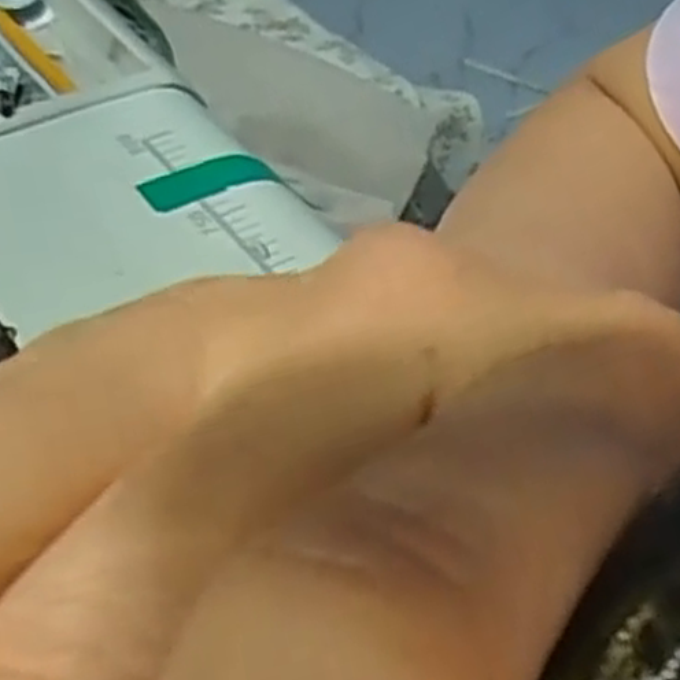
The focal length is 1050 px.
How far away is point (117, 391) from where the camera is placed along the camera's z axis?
0.093 m

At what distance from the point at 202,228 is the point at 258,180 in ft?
0.106

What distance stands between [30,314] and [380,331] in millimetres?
240

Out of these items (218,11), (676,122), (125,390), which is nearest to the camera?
(125,390)

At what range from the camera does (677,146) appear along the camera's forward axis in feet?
1.001

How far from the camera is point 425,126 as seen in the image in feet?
3.227

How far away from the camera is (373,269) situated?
0.316 feet

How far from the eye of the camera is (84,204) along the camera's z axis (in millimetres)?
346

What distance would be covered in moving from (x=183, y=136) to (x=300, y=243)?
0.073 metres

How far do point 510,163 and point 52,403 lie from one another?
23.6cm

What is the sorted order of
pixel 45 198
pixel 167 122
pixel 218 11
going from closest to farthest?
pixel 45 198, pixel 167 122, pixel 218 11

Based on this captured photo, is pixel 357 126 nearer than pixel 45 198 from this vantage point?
No

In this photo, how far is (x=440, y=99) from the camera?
103.1 centimetres

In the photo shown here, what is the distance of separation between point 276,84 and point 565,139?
0.681 metres

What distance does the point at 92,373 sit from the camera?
94mm

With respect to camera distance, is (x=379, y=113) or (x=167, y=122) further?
(x=379, y=113)

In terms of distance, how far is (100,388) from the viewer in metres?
0.093

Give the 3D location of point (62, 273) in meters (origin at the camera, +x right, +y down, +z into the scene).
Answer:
(-0.083, -0.021, 0.322)

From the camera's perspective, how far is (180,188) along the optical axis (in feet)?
1.167

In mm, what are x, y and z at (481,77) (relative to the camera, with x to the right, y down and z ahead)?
(255, -473, 1845)

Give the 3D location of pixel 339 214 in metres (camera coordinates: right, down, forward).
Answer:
(0.000, -0.101, 0.841)

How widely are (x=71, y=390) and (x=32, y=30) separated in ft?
1.293

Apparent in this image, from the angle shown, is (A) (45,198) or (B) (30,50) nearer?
(A) (45,198)
